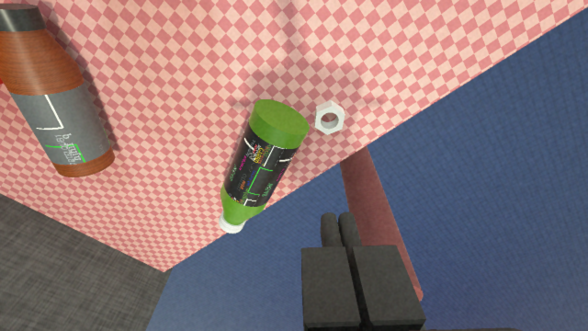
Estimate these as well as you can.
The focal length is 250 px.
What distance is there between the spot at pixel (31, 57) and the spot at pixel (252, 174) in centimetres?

approximately 18 centimeters

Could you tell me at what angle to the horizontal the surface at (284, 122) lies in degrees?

approximately 90°

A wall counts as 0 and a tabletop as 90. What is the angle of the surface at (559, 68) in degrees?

approximately 90°

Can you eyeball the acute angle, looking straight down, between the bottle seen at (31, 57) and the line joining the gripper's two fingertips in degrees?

approximately 83°

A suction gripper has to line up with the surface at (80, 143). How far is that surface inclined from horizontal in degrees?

approximately 48°

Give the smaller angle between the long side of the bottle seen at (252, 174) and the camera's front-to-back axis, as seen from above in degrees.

approximately 23°

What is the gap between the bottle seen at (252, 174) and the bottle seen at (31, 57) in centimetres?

approximately 11 centimeters

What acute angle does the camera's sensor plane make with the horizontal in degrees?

approximately 37°

